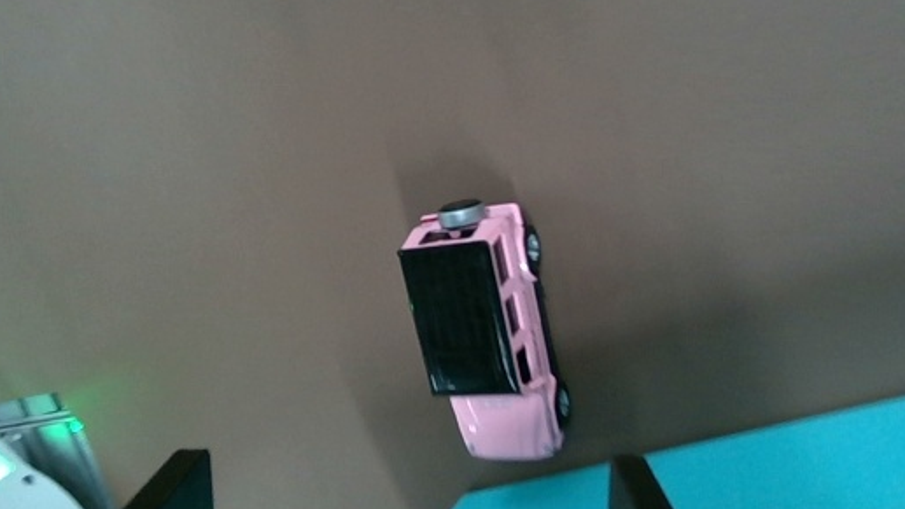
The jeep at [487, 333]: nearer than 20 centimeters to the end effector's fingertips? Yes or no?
yes
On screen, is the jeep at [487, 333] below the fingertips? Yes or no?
no
